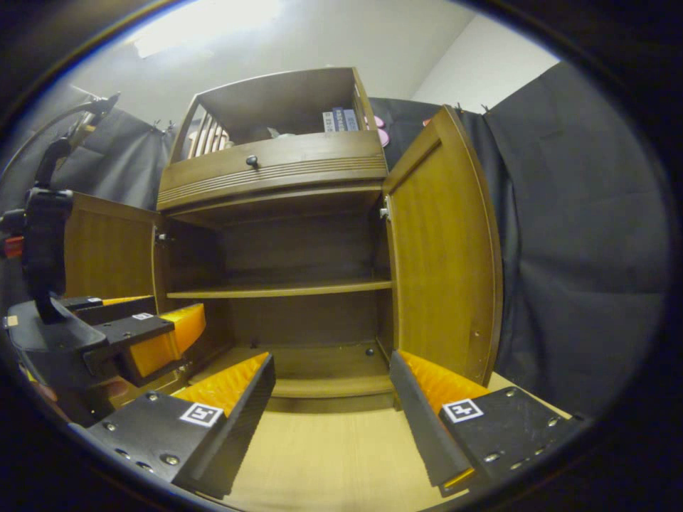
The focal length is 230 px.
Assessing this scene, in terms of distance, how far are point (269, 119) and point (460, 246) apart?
3.373 feet

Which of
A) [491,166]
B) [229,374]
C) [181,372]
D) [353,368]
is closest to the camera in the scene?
[229,374]

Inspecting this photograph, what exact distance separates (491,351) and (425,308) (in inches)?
6.26

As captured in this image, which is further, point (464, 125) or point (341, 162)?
point (464, 125)

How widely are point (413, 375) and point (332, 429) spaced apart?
1.448ft

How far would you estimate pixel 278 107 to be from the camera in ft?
2.429

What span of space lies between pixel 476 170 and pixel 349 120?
0.693 meters

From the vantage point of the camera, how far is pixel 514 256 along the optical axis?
2.637ft

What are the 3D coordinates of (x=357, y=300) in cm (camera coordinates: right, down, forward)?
(6.0, 18.6, 82.2)

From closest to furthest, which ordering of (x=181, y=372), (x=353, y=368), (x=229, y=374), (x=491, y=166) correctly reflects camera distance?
1. (x=229, y=374)
2. (x=181, y=372)
3. (x=353, y=368)
4. (x=491, y=166)

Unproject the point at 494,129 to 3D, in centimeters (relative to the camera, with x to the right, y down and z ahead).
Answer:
(86.4, -80.5, 86.9)

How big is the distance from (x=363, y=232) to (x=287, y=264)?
0.303 metres

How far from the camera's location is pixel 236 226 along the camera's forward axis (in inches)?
30.37

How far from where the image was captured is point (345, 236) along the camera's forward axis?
32.13 inches

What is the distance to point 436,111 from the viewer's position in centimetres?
95.0

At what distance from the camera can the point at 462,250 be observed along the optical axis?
0.207 m

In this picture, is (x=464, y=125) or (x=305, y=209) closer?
(x=305, y=209)

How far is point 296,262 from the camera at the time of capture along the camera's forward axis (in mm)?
801

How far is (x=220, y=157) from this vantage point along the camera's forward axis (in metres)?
0.444

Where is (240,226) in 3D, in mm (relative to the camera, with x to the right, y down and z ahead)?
(-372, -126, 780)

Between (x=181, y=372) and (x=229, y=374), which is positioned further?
(x=181, y=372)

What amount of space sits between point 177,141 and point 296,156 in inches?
17.42

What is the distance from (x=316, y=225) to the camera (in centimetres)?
81.1
